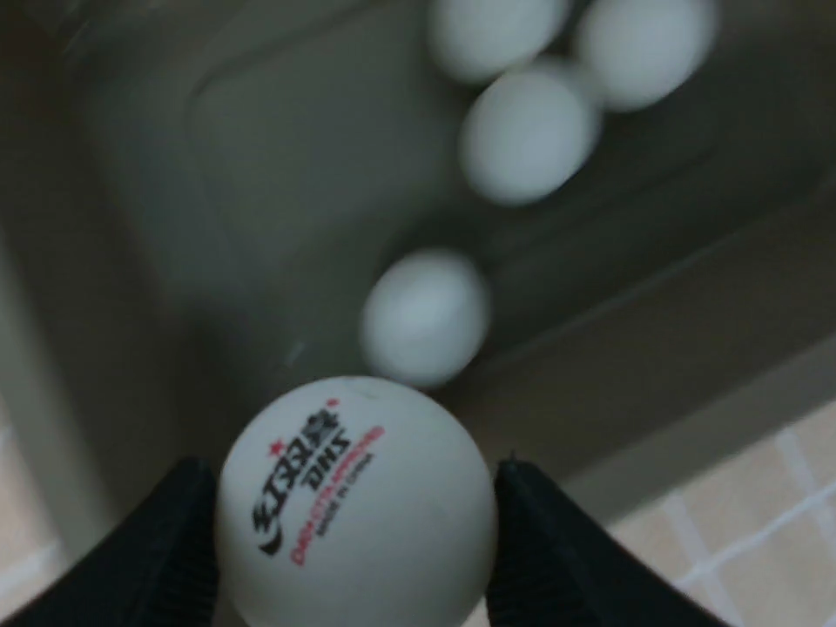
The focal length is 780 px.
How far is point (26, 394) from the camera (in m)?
0.178
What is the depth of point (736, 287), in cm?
25.4
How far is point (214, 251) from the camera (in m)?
0.272
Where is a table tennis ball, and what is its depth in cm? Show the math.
Location: (355, 512)
Edges: (218, 502), (495, 502)
Apparent span = 495 - 218 = 277 px
Actual span ~ 3.6 cm
Depth = focal length * actual span / apparent span = 780 * 3.6 / 277 = 10.1 cm
